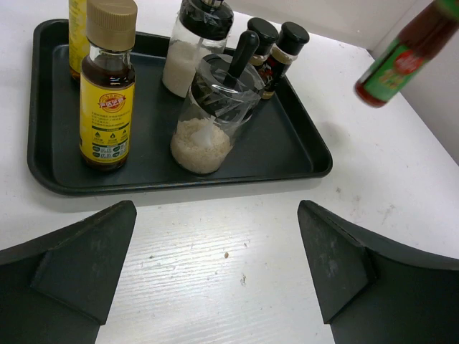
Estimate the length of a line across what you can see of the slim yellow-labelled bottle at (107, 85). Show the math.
Real span ≈ 3.6 cm
Edges: (80, 84), (133, 86)
Span in pixels = √((133 - 80)² + (86 - 84)²) = 53 px
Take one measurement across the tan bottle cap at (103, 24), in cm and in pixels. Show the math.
Real span ≈ 2.8 cm
Edges: (87, 24), (135, 26)
Span in pixels = √((135 - 87)² + (26 - 24)²) = 48 px
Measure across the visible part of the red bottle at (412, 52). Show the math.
Real span ≈ 4.4 cm
Edges: (397, 37), (424, 64)
Span in pixels = √((424 - 397)² + (64 - 37)²) = 38 px
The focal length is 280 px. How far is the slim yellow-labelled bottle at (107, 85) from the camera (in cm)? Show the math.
Depth = focal length × real span / span in pixels = 280 × 3.6 / 53 = 19.0 cm
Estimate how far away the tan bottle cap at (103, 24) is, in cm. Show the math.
Depth = focal length × real span / span in pixels = 280 × 2.8 / 48 = 16.3 cm
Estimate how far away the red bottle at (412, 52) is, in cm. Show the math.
Depth = focal length × real span / span in pixels = 280 × 4.4 / 38 = 32.4 cm
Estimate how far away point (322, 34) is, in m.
0.717
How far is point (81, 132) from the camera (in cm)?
23.5
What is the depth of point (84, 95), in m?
0.203
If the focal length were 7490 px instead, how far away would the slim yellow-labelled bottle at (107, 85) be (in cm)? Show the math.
Depth = focal length × real span / span in pixels = 7490 × 3.6 / 53 = 508.8 cm
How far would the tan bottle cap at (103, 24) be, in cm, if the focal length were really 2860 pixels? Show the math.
Depth = focal length × real span / span in pixels = 2860 × 2.8 / 48 = 166.8 cm
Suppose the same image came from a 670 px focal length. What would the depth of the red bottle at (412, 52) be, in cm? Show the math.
Depth = focal length × real span / span in pixels = 670 × 4.4 / 38 = 77.6 cm
